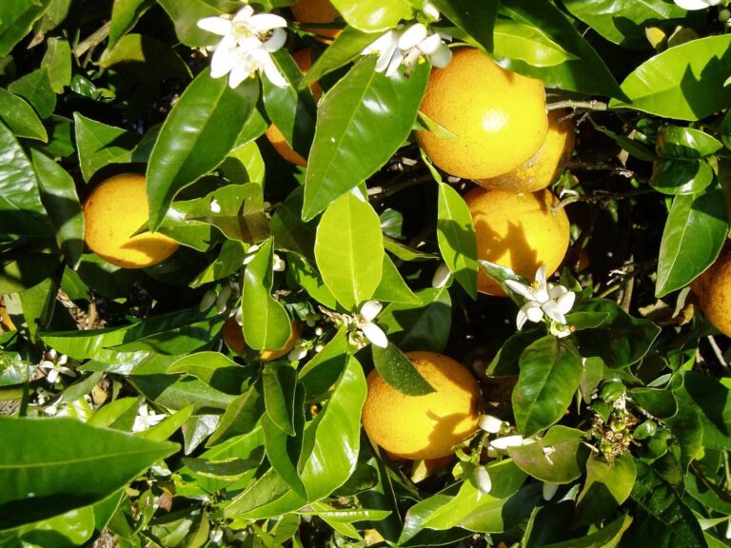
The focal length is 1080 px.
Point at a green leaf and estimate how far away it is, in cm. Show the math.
Position in the image: (359, 129)
Opposite edges: (302, 213), (425, 63)
Span in pixels = sqrt((425 - 302)^2 + (213 - 63)^2) = 194 px
Real span: about 11.1 cm
Depth = focal length * real span / span in pixels = 1080 * 11.1 / 194 = 61.8 cm
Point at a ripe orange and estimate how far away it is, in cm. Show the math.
Position in the image: (483, 116)
Opposite edges: (432, 71), (529, 158)
Span in pixels = sqrt((529 - 432)^2 + (158 - 71)^2) = 130 px
Real span: about 8.1 cm
Depth = focal length * real span / span in pixels = 1080 * 8.1 / 130 = 67.3 cm
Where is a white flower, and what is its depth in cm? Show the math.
Position in the image: (246, 45)
Opposite edges: (198, 26), (272, 52)
Span in pixels = sqrt((272 - 198)^2 + (52 - 26)^2) = 78 px
Real span: about 4.4 cm
Depth = focal length * real span / span in pixels = 1080 * 4.4 / 78 = 60.9 cm
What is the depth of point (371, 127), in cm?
61.8
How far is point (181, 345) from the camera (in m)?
0.80
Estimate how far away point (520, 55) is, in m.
0.62
